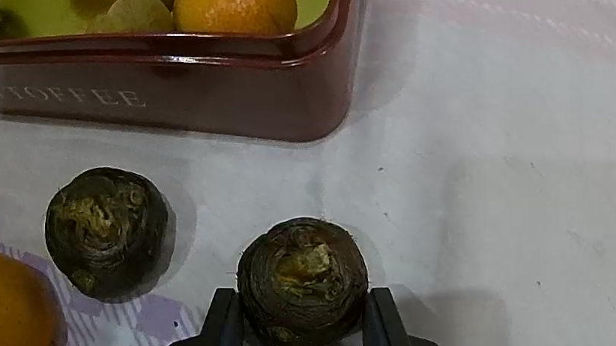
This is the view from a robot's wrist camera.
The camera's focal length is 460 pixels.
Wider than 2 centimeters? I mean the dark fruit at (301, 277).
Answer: Yep
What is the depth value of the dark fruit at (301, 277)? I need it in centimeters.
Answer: Approx. 11.0 centimeters
